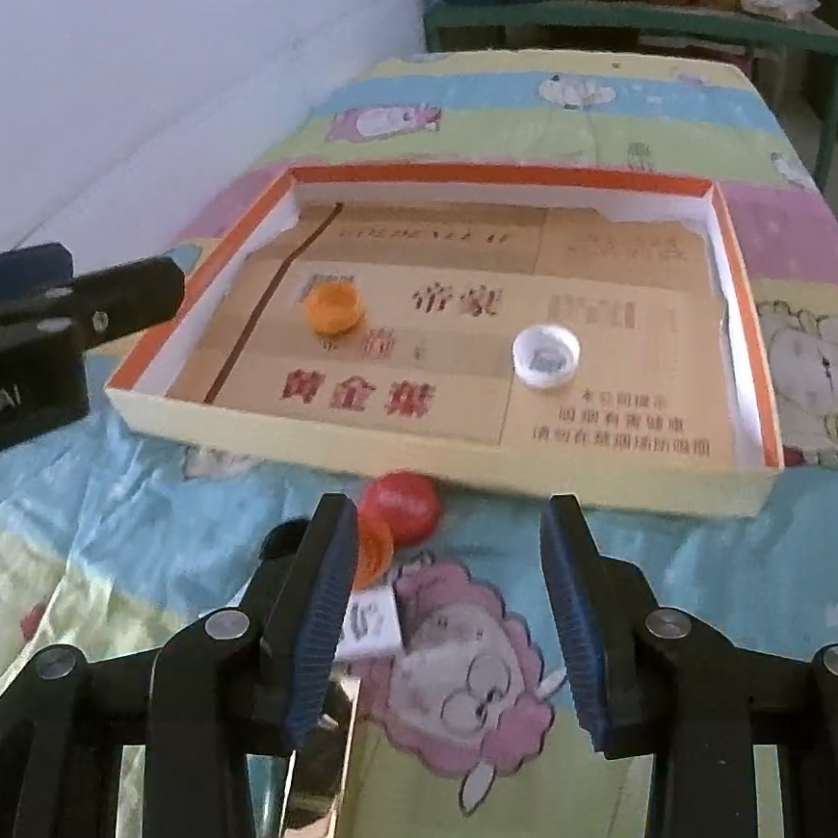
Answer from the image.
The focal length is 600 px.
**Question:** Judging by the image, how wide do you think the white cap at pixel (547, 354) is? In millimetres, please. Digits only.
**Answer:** 31

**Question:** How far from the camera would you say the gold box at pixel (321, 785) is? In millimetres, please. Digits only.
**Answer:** 142

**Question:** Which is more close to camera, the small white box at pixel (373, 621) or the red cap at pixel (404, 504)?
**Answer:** small white box

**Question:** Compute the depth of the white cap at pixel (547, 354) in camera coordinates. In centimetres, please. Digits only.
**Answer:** 27.6

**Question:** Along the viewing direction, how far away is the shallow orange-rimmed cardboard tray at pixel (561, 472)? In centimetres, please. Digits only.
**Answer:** 21.2

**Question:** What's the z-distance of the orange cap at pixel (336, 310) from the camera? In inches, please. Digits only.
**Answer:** 12.1

